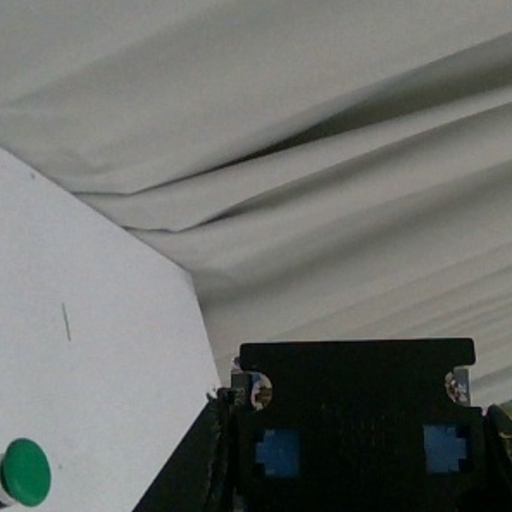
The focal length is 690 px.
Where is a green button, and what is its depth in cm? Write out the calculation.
Position in the image: (24, 471)
Opposite edges: (25, 438), (25, 504)
Size in pixels = 504 - 438 = 66 px
True size ≈ 3.7 cm
Distance = focal length * true size / size in pixels = 690 * 3.7 / 66 = 38.7 cm
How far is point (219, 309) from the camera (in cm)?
105.8
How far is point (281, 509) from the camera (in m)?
0.087
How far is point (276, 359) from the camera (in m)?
0.093
